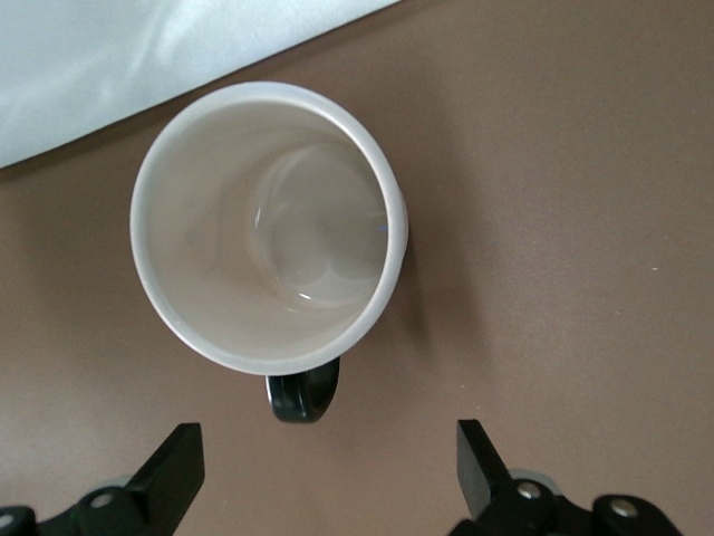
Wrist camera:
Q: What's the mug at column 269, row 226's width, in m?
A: 0.097 meters.
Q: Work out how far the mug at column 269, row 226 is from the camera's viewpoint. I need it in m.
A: 0.228 meters.
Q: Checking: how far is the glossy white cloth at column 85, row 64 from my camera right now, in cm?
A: 23.5 centimeters.
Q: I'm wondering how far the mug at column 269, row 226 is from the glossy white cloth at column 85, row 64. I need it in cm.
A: 13.7 centimeters.
